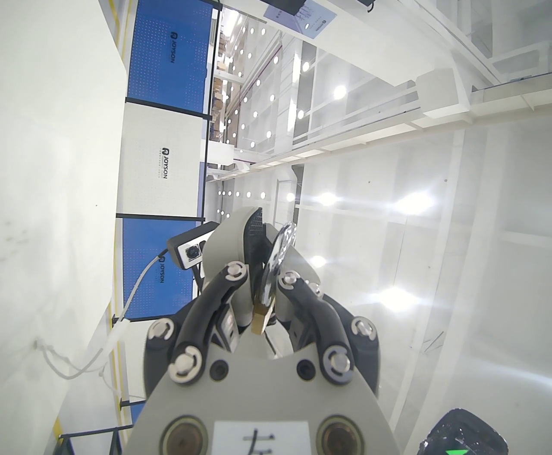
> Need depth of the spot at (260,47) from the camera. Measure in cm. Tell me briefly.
Measured from the camera, the spot at (260,47) is 1138.2 cm away.
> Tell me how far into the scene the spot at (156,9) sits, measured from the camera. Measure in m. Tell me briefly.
The depth of the spot at (156,9) is 2.243 m.
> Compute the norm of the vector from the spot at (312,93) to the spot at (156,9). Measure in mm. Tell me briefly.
The distance from the spot at (312,93) to the spot at (156,9) is 8963 mm.
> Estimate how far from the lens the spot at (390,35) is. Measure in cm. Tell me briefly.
The spot at (390,35) sits 274.3 cm from the camera.
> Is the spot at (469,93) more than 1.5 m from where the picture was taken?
Yes.
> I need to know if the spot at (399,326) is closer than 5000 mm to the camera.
No.
